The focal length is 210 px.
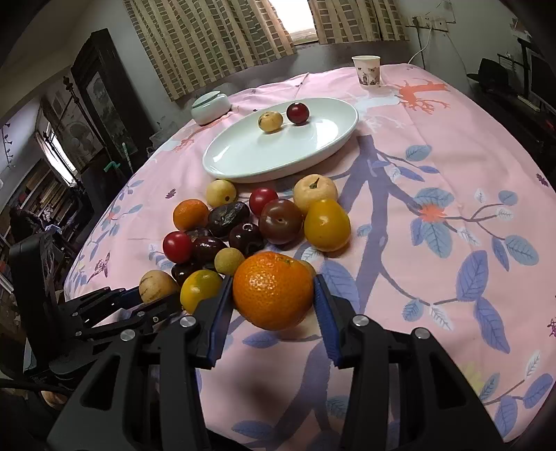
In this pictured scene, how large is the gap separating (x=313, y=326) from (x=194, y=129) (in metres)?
0.71

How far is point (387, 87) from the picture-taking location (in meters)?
0.37

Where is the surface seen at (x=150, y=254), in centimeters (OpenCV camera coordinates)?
(-17.2, 3.8, 25.9)

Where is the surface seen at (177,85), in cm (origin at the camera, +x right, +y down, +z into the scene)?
(-68.2, -98.5, 113.7)

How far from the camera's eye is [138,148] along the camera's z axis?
1447mm

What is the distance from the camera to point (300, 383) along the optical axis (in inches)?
3.89

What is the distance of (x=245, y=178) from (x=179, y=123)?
1609mm

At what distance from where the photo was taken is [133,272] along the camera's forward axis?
245mm

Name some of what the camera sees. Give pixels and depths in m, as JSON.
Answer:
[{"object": "large orange", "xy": [273, 291], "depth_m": 0.100}]

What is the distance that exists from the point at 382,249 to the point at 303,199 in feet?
0.27

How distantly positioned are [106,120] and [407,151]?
6.936 ft

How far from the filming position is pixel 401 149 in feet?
0.74

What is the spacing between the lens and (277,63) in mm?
987

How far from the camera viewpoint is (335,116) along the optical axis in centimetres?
31.4

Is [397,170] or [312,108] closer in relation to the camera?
[397,170]

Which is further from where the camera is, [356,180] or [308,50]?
[308,50]

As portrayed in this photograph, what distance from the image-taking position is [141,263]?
254mm
